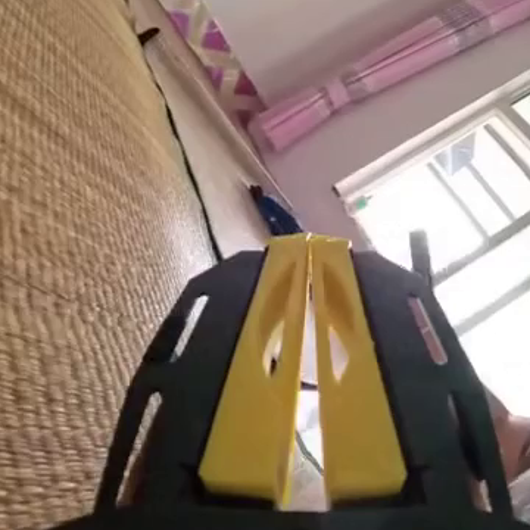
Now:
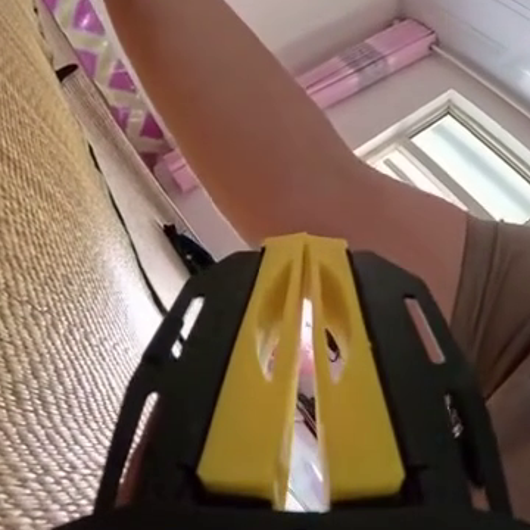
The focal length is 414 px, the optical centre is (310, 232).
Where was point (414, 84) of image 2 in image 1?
[517, 47]
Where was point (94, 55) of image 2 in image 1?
[186, 15]
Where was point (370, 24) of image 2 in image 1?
out of view
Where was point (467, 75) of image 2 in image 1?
out of view
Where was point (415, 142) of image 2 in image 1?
[517, 108]
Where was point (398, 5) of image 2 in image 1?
out of view
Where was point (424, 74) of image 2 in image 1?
[528, 37]
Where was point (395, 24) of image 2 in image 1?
out of view
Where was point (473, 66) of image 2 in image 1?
out of view
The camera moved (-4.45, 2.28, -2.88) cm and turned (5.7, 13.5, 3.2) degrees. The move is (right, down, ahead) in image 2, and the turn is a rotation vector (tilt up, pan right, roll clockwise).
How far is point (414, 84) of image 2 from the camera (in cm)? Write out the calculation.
In image 1: (517, 47)
Lens distortion: too large to triangulate
Depth by eye ≈ 327.2 cm
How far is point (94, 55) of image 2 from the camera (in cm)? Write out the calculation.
In image 1: (186, 15)
Lens distortion: too large to triangulate
Depth by eye ≈ 214.7 cm
